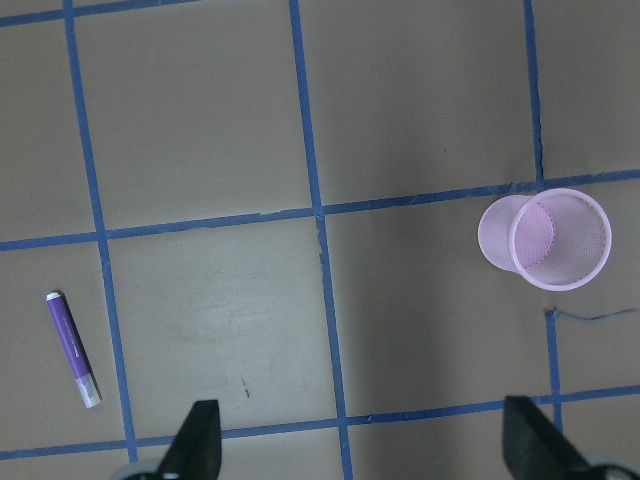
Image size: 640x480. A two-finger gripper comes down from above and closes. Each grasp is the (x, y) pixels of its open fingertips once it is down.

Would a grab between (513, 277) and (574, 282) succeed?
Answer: No

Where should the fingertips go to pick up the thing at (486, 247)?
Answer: [[506, 282], [518, 186]]

